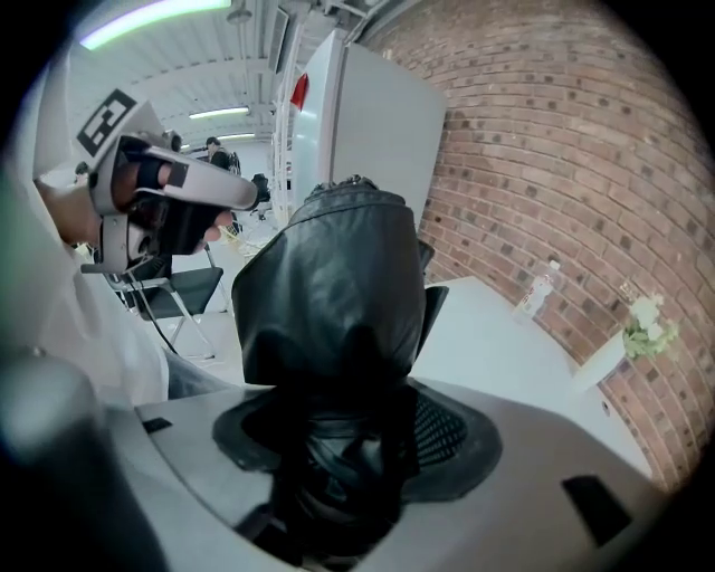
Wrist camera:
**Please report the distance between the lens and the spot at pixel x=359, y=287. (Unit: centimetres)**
8 centimetres

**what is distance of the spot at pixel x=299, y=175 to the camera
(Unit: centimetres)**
62 centimetres

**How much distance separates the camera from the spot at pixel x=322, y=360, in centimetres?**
8 centimetres

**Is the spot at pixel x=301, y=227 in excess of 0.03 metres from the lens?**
yes

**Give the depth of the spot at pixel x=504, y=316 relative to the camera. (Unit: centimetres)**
45 centimetres

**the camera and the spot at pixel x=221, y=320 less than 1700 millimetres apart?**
yes

